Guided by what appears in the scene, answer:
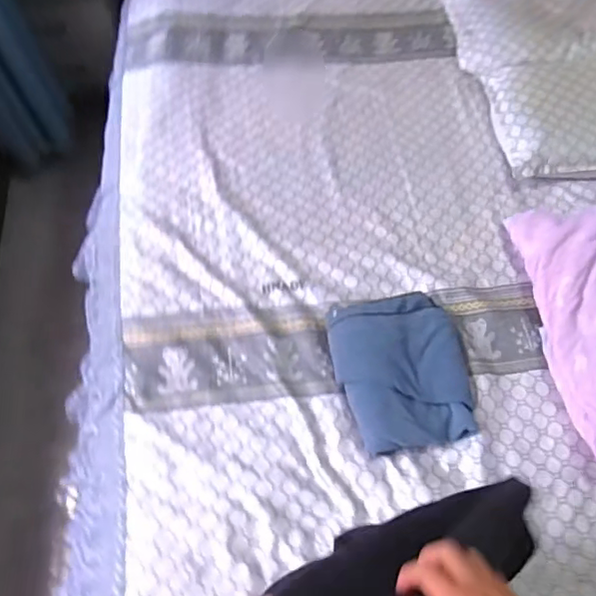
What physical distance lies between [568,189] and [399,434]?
30.99 inches

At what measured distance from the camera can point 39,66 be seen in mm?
1942

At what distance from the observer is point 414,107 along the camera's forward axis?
155.0cm

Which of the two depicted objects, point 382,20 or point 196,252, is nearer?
point 196,252

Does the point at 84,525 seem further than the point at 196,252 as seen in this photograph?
No

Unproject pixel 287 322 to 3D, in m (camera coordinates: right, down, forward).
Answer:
(-0.015, 0.054, 1.206)

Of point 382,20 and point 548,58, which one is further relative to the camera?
point 382,20

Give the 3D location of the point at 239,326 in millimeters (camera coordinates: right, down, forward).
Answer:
(-113, 62, 1209)

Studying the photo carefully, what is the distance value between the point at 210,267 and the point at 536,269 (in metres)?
0.701

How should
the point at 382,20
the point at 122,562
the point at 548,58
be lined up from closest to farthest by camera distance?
the point at 122,562 → the point at 548,58 → the point at 382,20

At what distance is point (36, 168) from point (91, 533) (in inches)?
57.75

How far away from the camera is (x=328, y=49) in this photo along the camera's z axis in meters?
1.674

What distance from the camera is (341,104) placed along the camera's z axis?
1557mm

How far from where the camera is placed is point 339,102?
5.119ft

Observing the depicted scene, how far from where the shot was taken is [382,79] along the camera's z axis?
5.253 ft

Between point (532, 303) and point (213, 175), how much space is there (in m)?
0.793

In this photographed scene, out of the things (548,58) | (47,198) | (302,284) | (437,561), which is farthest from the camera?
(47,198)

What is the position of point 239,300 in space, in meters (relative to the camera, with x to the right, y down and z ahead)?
(-0.115, 0.009, 1.243)

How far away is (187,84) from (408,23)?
2.229 ft

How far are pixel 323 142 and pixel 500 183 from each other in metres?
0.454

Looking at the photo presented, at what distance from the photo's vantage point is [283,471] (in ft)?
3.403

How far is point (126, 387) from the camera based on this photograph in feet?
3.783

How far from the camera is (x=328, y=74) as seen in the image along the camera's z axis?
1616 mm
